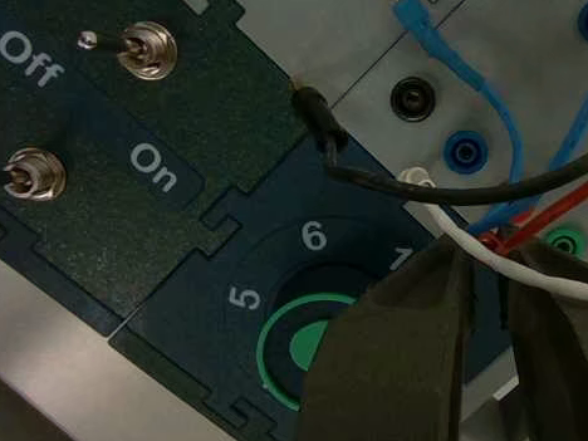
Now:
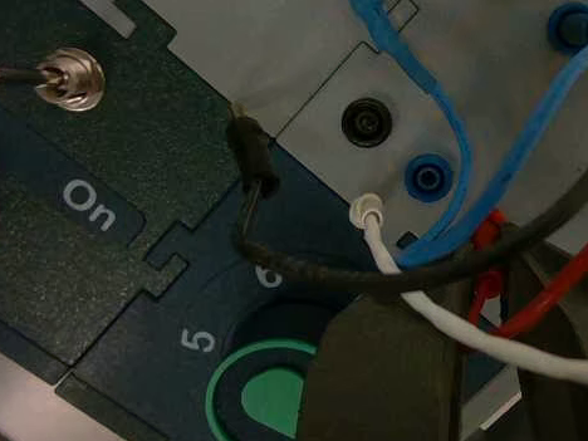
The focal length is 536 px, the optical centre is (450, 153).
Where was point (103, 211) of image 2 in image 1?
[166, 174]
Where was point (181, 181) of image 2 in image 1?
[240, 148]
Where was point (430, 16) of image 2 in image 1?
[474, 6]
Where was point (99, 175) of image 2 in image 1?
[165, 140]
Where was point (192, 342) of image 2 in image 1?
[239, 300]
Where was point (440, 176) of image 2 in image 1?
[476, 151]
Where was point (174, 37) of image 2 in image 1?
[242, 15]
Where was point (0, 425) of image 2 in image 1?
[27, 391]
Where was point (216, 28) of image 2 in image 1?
[281, 9]
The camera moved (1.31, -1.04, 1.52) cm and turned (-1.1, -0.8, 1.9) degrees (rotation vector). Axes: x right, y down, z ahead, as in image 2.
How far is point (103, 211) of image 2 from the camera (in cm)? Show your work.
In image 1: (166, 174)
Lens distortion: small
With the camera's turn undone = (166, 174) rotated by (1.1, 0.8, -1.9) degrees = (176, 173)
Shift in x = 176 - 103 = 73 px
Pixels from centre = 176 - 450 = -274 px
Depth = (focal length * move right - pixels from centre * move ahead) / shift = (536 * 1.31 - (-274) * 1.52) / 73 = (702.16 - (-416.48)) / 73 = 1118.64 / 73 = 15.3 cm
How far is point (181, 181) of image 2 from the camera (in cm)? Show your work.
In image 1: (240, 148)
Lens distortion: small
With the camera's turn undone = (240, 148) rotated by (1.1, 0.8, -1.9) degrees = (248, 145)
Shift in x = 248 - 181 = 67 px
Pixels from centre = 248 - 450 = -202 px
Depth = (focal length * move right - pixels from centre * move ahead) / shift = (536 * 1.31 - (-202) * 1.52) / 67 = (702.16 - (-307.04)) / 67 = 1009.2 / 67 = 15.1 cm
